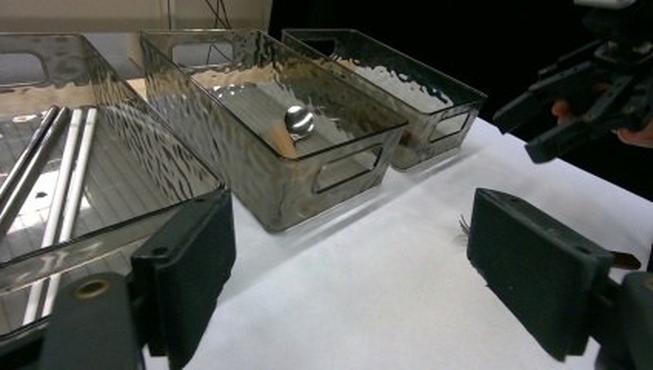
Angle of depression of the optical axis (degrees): 38
